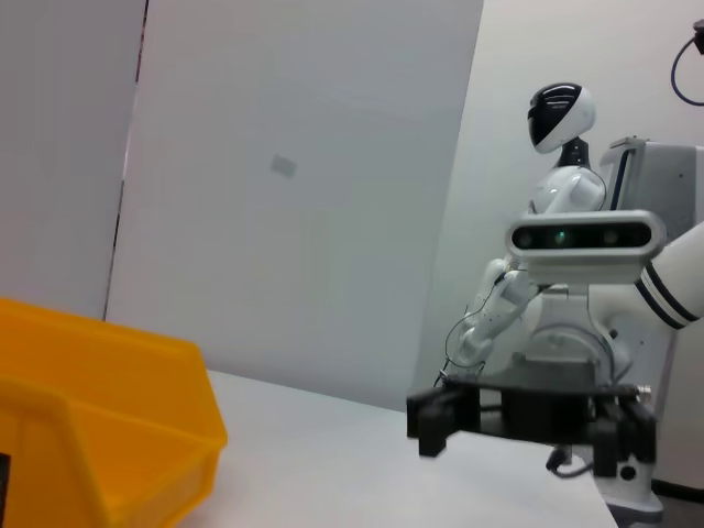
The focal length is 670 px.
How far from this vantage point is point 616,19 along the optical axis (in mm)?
2534

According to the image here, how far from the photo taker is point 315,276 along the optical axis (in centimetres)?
83.3

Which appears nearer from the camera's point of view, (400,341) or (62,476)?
(62,476)

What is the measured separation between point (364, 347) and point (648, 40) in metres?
2.249

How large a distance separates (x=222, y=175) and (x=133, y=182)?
0.376 feet

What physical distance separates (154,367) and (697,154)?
1.851 metres

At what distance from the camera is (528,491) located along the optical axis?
2.064ft

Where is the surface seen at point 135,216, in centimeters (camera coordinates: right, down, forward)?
(-26.4, -6.5, 85.1)

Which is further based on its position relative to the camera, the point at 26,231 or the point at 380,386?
the point at 380,386

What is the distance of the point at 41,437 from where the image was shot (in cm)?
34.3

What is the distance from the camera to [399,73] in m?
0.802

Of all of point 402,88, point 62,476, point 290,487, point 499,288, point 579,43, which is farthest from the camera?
point 579,43

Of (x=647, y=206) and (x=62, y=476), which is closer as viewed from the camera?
(x=62, y=476)

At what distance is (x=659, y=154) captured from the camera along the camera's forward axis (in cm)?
190.6

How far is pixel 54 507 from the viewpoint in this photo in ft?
1.134

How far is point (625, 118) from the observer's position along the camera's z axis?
258.6 cm

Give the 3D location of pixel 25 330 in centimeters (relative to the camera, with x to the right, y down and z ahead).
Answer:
(-23.2, 4.6, 49.1)

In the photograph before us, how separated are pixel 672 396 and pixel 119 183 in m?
2.828

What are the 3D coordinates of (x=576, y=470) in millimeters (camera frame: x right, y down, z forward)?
(236, 207, 689)

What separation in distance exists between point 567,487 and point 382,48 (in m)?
0.525

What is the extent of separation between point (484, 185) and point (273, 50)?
6.335 feet

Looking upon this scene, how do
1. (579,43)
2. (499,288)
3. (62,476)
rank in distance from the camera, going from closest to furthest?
(62,476) < (499,288) < (579,43)

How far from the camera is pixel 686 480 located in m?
3.051
